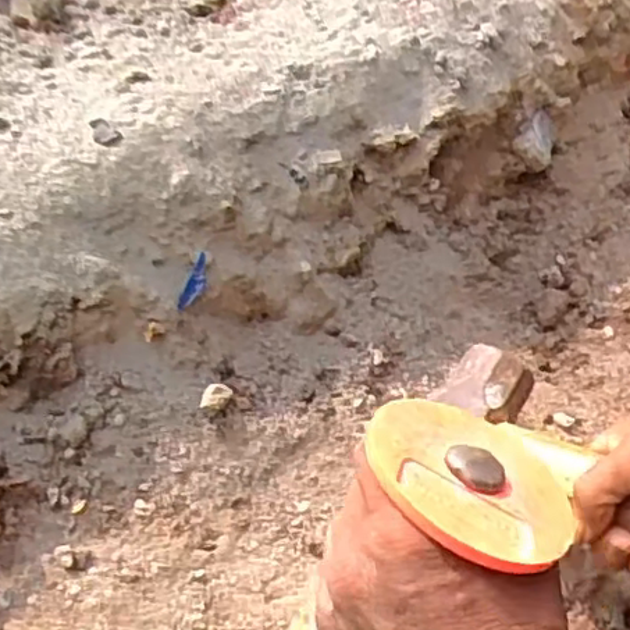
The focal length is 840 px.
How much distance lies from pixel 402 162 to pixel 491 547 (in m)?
0.394

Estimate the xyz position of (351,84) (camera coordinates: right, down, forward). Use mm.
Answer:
(25, -157, 580)

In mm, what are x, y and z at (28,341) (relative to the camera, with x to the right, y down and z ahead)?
(-154, 15, 466)

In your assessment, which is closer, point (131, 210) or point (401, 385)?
point (131, 210)

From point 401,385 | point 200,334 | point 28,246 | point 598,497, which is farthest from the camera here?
point 401,385

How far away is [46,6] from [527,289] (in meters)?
0.411

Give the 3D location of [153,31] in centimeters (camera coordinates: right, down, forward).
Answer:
(-11.4, -20.1, 61.5)

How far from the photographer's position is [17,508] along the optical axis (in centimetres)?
45.8

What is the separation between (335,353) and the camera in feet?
1.888

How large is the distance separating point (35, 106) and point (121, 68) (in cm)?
6.6

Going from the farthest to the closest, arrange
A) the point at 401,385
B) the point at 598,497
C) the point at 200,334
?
the point at 401,385 → the point at 200,334 → the point at 598,497

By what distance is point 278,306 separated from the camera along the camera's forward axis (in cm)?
55.8

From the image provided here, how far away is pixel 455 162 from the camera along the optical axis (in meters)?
0.633

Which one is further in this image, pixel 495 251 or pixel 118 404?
pixel 495 251

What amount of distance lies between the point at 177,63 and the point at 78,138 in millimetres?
104

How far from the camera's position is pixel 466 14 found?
646 millimetres

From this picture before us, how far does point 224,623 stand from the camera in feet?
1.467

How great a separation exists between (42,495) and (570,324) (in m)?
0.411

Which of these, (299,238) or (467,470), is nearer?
(467,470)

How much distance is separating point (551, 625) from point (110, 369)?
314 mm

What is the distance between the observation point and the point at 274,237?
0.555 m

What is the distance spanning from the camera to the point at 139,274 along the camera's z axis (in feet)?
1.650

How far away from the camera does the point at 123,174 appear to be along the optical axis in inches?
19.95
